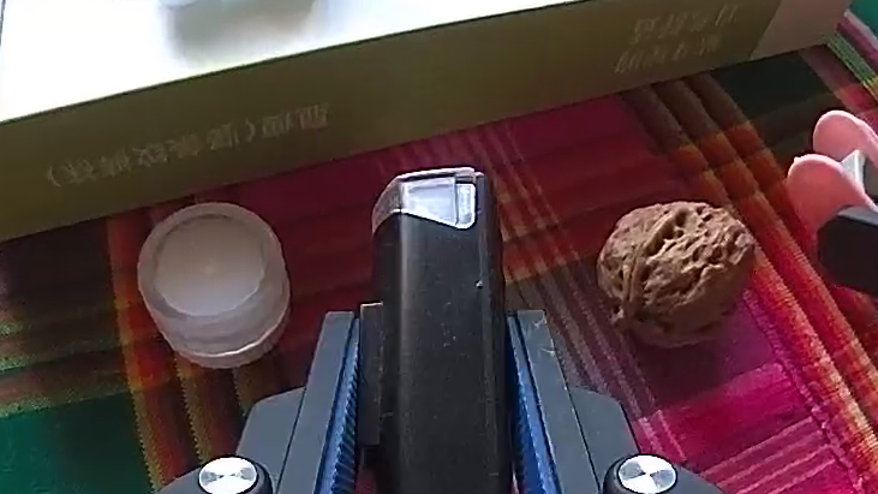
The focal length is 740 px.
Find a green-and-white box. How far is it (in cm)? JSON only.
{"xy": [336, 111], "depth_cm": 14.9}
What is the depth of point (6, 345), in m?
0.129
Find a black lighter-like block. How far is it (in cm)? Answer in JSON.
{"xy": [439, 375], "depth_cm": 10.1}
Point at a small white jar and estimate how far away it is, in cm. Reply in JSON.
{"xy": [213, 281], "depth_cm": 12.4}
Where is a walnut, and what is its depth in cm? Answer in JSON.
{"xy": [675, 273], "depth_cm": 12.4}
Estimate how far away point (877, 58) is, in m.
0.205
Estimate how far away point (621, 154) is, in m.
0.172
